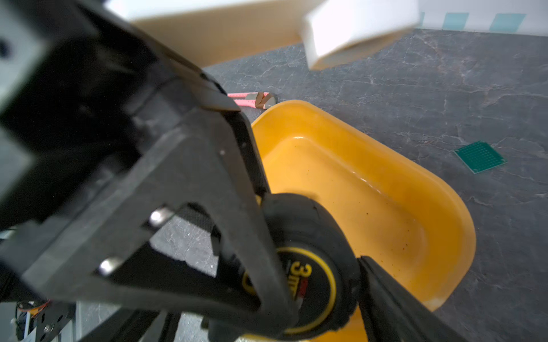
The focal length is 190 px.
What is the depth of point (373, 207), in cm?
22.7
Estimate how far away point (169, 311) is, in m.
0.064
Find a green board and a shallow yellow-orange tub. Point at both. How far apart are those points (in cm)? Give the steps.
Green board: at (478, 154), depth ≈ 20.8 cm
Shallow yellow-orange tub: at (402, 216), depth ≈ 21.0 cm
Offset in the image plane ≈ 10.2 cm
Depth offset = 21.0 - 20.8 = 0.2 cm
Distance = √(offset in the image plane² + depth offset²) = √(10.2² + 0.2²) = 10.2 cm
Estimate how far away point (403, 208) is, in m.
0.211
